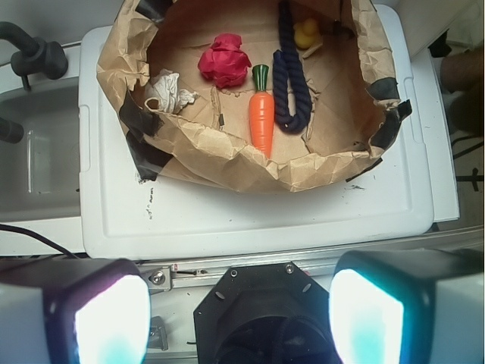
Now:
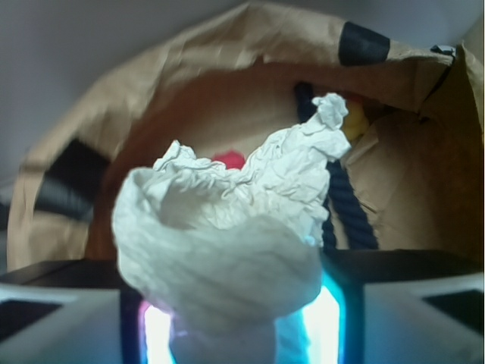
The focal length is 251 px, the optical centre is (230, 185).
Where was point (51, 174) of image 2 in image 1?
out of view
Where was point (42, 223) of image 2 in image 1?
[137, 17]
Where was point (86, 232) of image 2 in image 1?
[155, 33]
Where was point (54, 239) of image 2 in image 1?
[140, 27]
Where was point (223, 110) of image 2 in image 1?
[233, 12]
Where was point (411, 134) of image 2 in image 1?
[346, 50]
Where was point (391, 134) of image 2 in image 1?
[334, 48]
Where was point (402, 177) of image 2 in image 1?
[336, 75]
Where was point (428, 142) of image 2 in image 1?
[355, 55]
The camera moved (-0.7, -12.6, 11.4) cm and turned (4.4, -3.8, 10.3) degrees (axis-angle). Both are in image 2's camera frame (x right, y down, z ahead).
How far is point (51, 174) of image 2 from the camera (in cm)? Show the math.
Match in image 1: out of view, so can't triangulate
Depth by eye ≈ 10.3 cm
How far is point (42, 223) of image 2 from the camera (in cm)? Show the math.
Match in image 1: (137, 17)
Lens distortion: too large to triangulate
Depth by eye ≈ 10.1 cm
